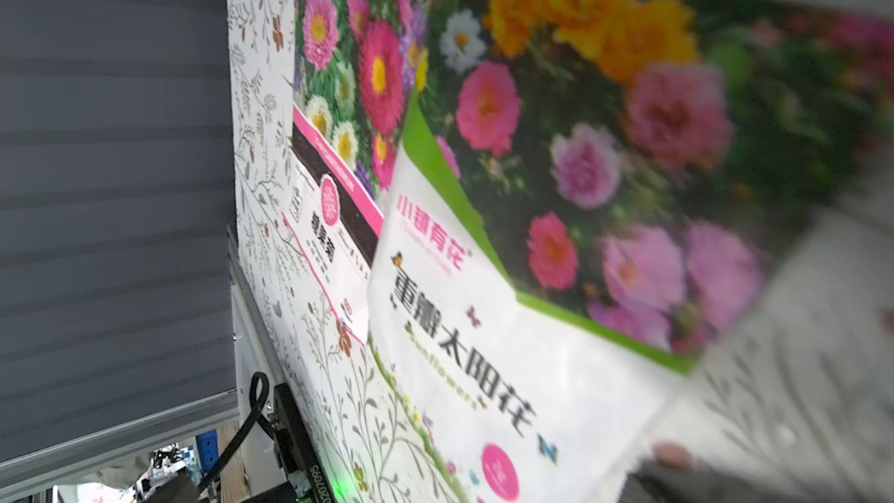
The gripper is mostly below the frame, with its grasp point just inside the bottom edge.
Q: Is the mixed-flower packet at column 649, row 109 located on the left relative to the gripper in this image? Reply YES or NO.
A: NO
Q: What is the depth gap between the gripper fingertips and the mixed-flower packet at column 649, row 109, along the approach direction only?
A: It's 1.6 centimetres.
